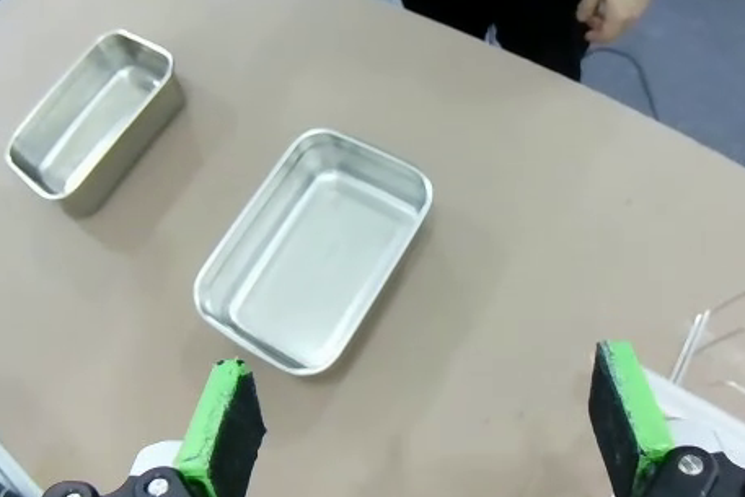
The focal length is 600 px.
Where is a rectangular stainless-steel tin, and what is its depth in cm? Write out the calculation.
Pixel: (295, 272)
Endpoints: (246, 206), (380, 289)
Span in pixels = √((380 − 246)² + (289 − 206)²) = 158 px
Physical span ≈ 13.0 cm
Depth = focal length × physical span / span in pixels = 600 × 13.0 / 158 = 49.4 cm
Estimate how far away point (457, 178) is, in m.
0.52
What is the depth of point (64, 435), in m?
0.44
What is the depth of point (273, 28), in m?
0.61
